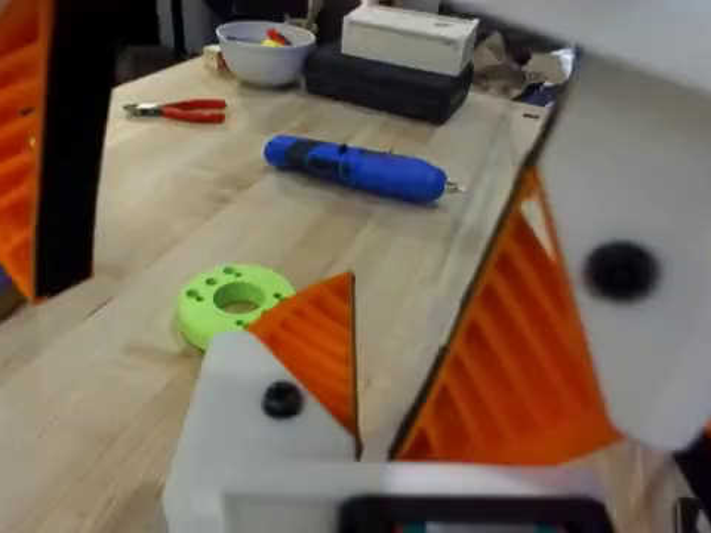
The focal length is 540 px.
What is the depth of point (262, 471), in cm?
10.1
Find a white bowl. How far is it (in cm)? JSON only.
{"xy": [262, 49], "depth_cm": 78.6}
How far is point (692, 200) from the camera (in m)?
0.088
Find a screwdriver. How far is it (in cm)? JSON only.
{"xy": [356, 166], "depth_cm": 57.9}
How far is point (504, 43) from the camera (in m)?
1.053
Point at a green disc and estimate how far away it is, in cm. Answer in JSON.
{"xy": [236, 301], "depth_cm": 42.4}
